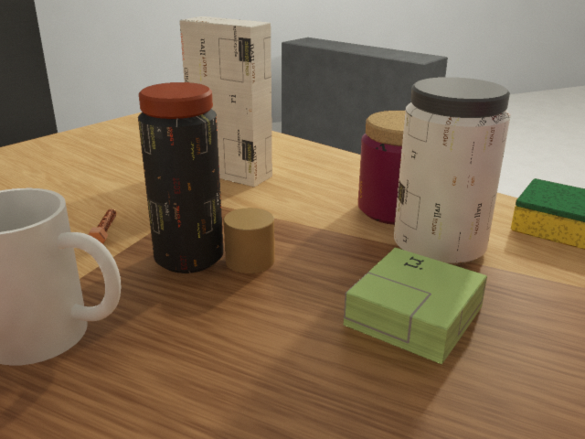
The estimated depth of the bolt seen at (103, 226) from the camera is 21.4 inches.
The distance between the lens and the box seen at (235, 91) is 24.4 inches.
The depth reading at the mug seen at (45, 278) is 14.5 inches.
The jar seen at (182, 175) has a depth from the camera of 17.5 inches.
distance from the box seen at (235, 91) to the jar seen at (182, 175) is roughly 8.1 inches
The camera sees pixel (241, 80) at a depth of 24.0 inches.
